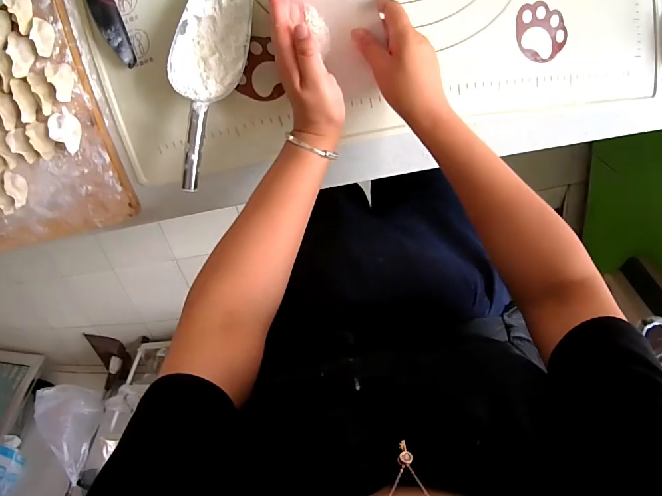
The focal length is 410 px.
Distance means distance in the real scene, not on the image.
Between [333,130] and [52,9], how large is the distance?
0.35m

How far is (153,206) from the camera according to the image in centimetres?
48.1

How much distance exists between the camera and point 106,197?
17.66 inches

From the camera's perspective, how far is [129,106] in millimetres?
407

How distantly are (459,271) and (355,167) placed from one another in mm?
167

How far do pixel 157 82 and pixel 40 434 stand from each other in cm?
153.9

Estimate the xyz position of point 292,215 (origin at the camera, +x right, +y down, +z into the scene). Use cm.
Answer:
(-3.5, -2.9, 36.6)

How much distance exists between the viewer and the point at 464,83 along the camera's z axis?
0.41m

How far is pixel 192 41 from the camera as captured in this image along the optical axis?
0.36 metres

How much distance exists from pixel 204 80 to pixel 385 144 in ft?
0.69

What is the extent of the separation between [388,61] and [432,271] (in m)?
0.21

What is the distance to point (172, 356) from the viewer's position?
0.30 metres

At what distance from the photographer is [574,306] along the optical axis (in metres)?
0.27

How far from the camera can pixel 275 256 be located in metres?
0.36

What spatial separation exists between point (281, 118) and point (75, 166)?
26.2cm

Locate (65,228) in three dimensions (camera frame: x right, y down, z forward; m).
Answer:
(-0.363, -0.019, 0.475)

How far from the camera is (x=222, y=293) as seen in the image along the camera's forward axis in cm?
33.7

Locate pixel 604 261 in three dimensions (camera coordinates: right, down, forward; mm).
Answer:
(882, 64, 1106)
